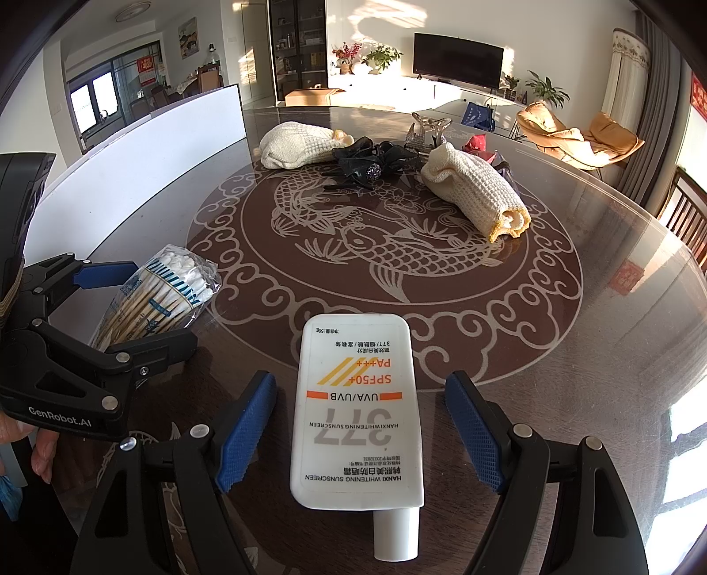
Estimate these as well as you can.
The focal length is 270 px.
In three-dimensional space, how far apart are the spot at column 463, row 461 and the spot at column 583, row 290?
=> 15.6 centimeters.
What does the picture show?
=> A gripper with blue pads reaches toward a white sunscreen container on a dark round table with a fish design, while another gripper at the left is by a bag of cotton swabs and a living room is behind.
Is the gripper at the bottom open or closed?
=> The gripper at the bottom is open, with its two jaws spread apart.
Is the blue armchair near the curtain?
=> Yes, but it's orange-tan, not blue.
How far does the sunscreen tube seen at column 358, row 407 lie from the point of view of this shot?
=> 9.5 centimeters.
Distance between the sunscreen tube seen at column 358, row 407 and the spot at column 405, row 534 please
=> 5.2 centimeters.
